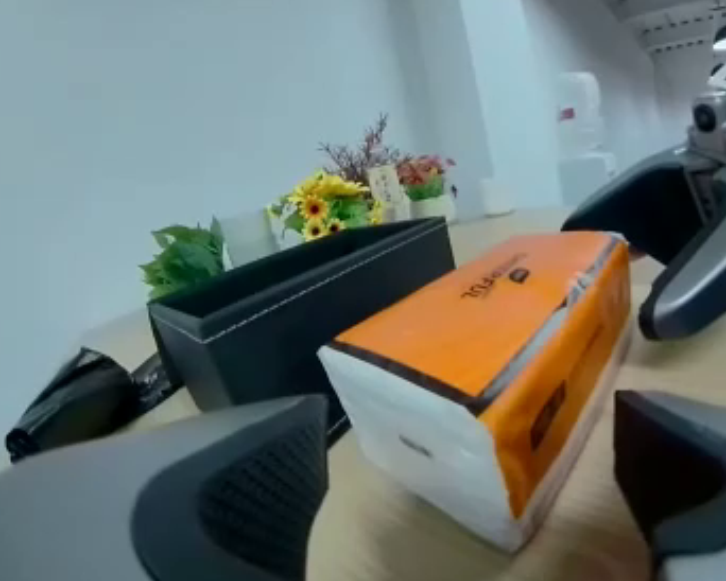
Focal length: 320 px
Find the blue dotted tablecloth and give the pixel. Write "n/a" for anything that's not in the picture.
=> n/a
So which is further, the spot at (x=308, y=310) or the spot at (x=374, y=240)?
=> That's the spot at (x=374, y=240).
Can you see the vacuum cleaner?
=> No
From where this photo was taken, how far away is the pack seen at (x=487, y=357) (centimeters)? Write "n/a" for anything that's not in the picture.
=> Close to 8.3 cm.
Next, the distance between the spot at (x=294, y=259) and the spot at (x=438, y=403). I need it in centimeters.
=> Roughly 23.5 cm in a straight line.
